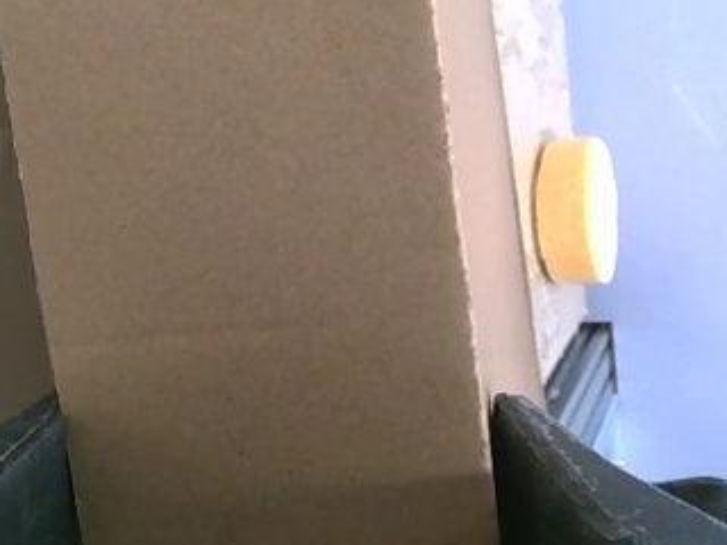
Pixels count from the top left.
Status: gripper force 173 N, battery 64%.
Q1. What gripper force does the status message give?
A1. 173 N

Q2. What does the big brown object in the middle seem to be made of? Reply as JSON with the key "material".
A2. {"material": "cardboard"}

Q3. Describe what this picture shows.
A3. A close-up of a brown cardboard surface between two dark gripper fingers, with a round yellow object sticking out at the right against a pale blue background.

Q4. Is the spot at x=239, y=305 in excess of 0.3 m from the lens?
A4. No

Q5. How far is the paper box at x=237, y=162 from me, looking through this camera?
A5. 0.118 m

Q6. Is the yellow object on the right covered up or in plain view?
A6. In plain view

